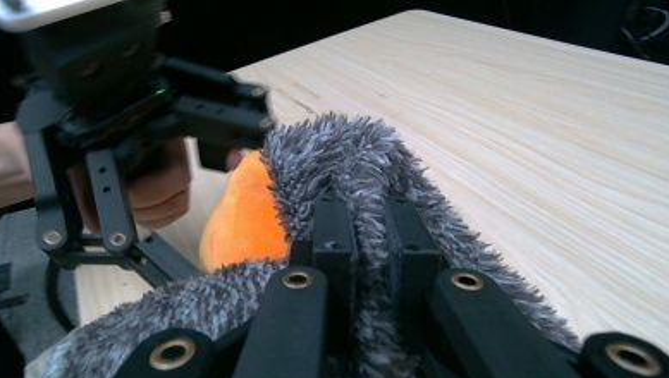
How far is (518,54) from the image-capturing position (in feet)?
1.597

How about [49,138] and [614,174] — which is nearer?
[49,138]

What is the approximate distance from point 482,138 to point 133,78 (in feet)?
0.967

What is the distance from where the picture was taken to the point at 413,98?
0.428 metres

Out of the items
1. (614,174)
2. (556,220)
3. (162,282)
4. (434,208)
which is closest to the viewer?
(434,208)

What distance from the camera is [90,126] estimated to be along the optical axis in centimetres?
15.8

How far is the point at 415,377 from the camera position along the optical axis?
0.077 m

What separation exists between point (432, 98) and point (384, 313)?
379 millimetres

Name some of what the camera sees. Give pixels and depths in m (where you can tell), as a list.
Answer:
- grey furry cloth [363,174]: 0.110 m
- orange toy [243,219]

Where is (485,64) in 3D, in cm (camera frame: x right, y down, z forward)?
(19.0, -15.6, 47.5)

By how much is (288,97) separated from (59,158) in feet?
1.094

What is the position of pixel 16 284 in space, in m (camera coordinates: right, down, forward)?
(-1.053, 0.316, 1.193)

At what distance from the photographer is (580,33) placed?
1.410m

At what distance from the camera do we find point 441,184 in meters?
0.310

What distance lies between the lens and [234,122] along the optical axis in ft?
0.587

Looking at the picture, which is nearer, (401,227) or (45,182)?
(401,227)

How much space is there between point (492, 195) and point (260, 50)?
62.3 centimetres

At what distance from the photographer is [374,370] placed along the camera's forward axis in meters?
0.075
